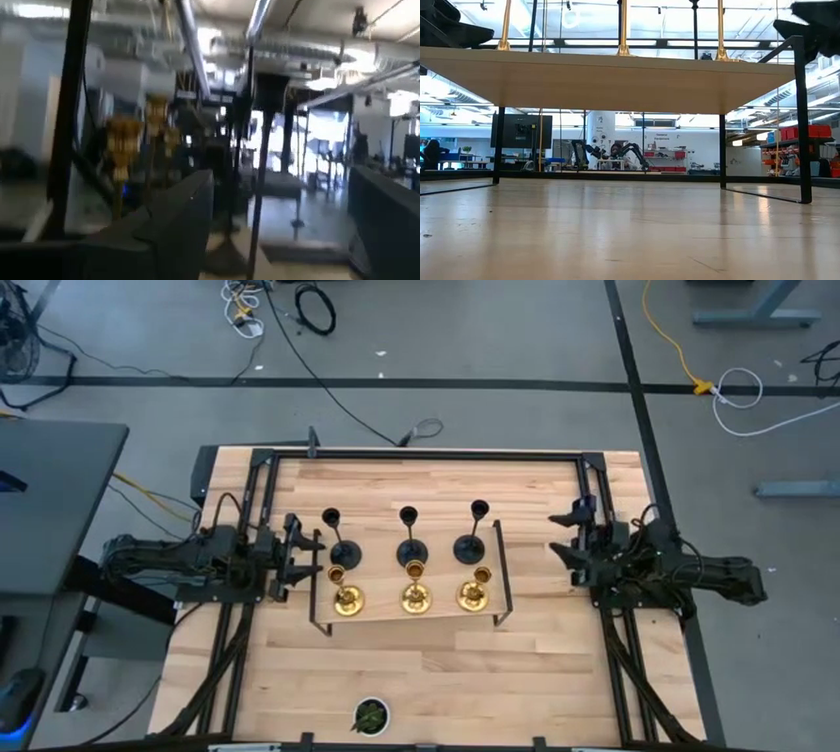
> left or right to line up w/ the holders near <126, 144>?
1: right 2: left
2
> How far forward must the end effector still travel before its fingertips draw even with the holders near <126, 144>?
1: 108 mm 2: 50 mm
1
